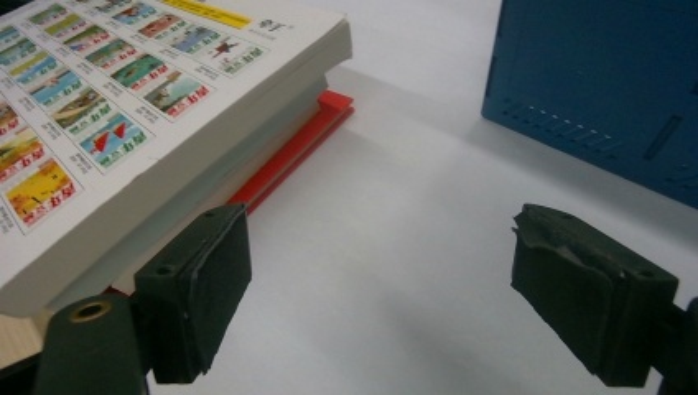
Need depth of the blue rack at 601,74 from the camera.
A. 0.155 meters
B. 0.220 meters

A. 0.155 meters

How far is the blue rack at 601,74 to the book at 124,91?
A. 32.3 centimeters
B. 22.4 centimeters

B. 22.4 centimeters

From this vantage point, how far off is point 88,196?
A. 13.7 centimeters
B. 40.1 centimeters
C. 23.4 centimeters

A. 13.7 centimeters

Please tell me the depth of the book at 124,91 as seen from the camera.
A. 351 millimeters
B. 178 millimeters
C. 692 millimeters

B. 178 millimeters

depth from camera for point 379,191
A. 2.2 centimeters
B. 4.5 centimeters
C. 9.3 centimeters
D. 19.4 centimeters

D. 19.4 centimeters

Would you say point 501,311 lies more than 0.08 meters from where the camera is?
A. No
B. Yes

B. Yes

